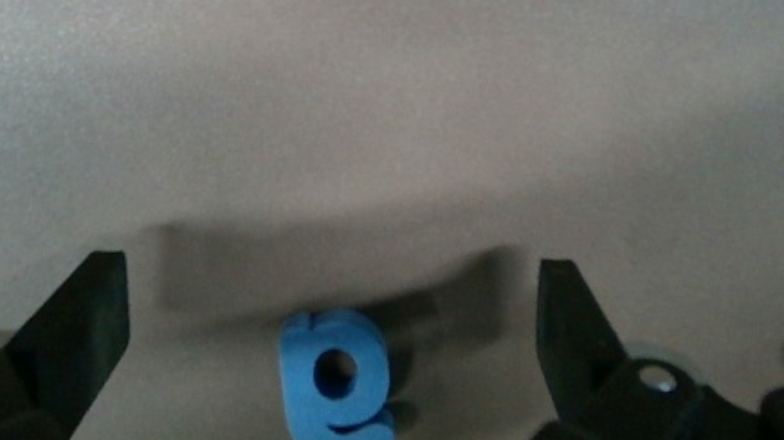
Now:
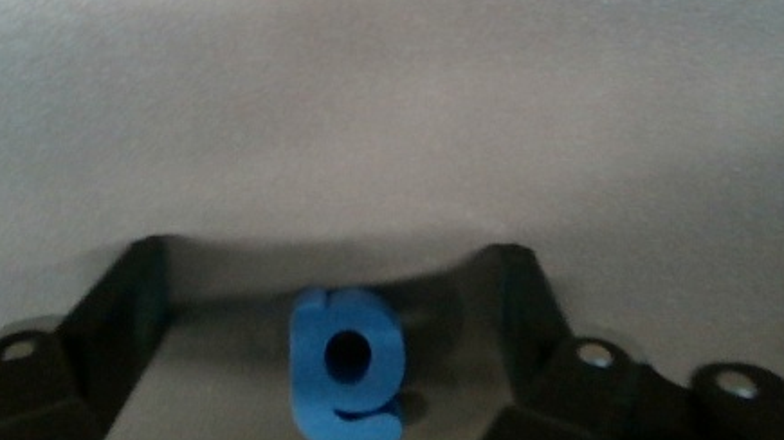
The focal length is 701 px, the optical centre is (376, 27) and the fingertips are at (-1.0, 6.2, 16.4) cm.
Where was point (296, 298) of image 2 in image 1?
[282, 321]
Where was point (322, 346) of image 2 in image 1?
[310, 365]
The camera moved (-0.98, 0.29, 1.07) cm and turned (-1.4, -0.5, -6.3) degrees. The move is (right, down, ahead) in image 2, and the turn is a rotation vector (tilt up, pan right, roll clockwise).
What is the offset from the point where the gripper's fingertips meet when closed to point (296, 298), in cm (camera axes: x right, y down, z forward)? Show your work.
Same point in image 1: (282, 321)
Lens distortion: small
Corrected for the turn = (282, 321) rotated by (1.4, 0.5, 6.3) degrees = (259, 289)
Disparity in x = 259 - 296 = -37 px
Pixels from centre = 259 - 376 = -117 px
Depth = (focal length * move right - pixels from centre * move ahead) / disparity = (701 * (-0.98) - (-117) * 1.07) / (-37) = (-686.98 - (-125.19)) / (-37) = -561.79 / (-37) = 15.2 cm
Right of the camera = (x - centre x) * depth / focal length = (296 - 376) * 15.2 / 701 = -1.7 cm
Down from the camera = (y - centre y) * depth / focal length = (298 - 27) * 15.2 / 701 = 5.9 cm
Offset = (right, down, depth) - fingertips = (-1.7, 5.9, 15.2) - (-1.0, 6.2, 16.4) = (-0.7, -0.3, -1.2) cm
Between the fingers? yes
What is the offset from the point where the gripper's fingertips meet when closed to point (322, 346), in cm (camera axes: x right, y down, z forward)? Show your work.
Same point in image 1: (310, 365)
Lens distortion: small
Corrected for the turn = (310, 365) rotated by (1.4, 0.5, 6.3) degrees = (282, 335)
Disparity in x = 282 - 322 = -40 px
Pixels from centre = 282 - 376 = -94 px
Depth = (focal length * move right - pixels from centre * move ahead) / disparity = (701 * (-0.98) - (-94) * 1.07) / (-40) = (-686.98 - (-100.58)) / (-40) = -586.4 / (-40) = 14.7 cm
Right of the camera = (x - centre x) * depth / focal length = (322 - 376) * 14.7 / 701 = -1.1 cm
Down from the camera = (y - centre y) * depth / focal length = (346 - 27) * 14.7 / 701 = 6.7 cm
Offset = (right, down, depth) - fingertips = (-1.1, 6.7, 14.7) - (-1.0, 6.2, 16.4) = (-0.1, 0.5, -1.7) cm
Between the fingers? yes
